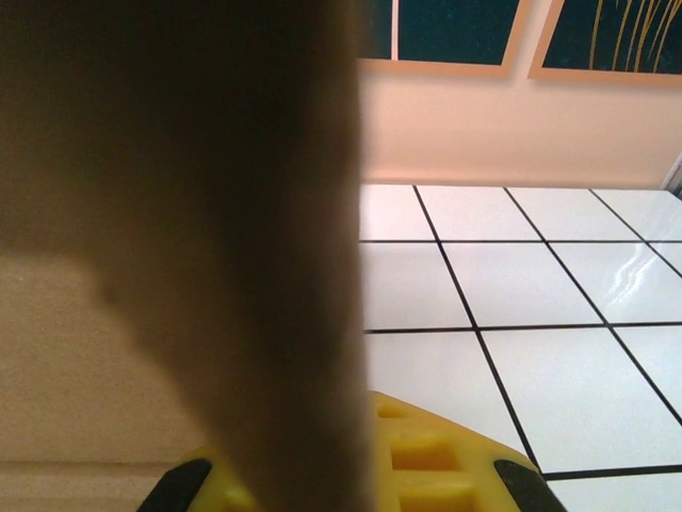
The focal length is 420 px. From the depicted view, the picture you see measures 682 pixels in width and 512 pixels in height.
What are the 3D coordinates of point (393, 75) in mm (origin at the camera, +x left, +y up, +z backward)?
(-52, 181, -410)

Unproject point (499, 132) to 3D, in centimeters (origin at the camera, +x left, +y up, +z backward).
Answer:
(-17.3, 13.9, -45.6)

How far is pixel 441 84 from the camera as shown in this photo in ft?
1.376

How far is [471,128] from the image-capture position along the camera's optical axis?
1.478 ft

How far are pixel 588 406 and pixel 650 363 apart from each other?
68 millimetres

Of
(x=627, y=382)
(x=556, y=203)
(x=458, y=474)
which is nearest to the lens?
(x=458, y=474)

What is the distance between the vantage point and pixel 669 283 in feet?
1.127

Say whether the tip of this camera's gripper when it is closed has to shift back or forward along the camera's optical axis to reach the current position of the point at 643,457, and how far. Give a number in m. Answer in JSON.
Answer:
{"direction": "forward", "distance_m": 0.132}

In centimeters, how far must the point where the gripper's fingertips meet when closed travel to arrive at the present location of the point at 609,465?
20.3

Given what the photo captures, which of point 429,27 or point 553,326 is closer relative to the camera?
point 553,326

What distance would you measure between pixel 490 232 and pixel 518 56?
180 millimetres

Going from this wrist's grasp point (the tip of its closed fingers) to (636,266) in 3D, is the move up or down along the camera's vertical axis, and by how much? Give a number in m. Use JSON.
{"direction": "up", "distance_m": 0.030}

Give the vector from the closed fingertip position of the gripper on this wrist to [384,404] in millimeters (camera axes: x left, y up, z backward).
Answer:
(-6, 6, 11)

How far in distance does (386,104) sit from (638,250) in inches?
10.76

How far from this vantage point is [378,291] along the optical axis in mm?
313

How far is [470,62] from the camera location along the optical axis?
1.342 feet

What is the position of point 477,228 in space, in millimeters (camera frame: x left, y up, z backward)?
(-126, 29, -386)

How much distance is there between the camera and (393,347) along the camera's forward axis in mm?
273

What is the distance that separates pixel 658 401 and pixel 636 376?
0.018 metres

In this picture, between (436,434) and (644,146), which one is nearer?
(436,434)

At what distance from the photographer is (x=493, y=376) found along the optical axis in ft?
0.856

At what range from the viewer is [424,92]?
422mm

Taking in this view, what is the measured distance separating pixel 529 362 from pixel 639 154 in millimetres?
368

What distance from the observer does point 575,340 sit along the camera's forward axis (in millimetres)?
288

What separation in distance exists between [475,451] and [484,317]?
0.249 metres

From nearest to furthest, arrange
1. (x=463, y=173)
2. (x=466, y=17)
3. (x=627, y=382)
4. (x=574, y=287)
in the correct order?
(x=627, y=382) < (x=574, y=287) < (x=466, y=17) < (x=463, y=173)

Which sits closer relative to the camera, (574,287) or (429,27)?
(574,287)
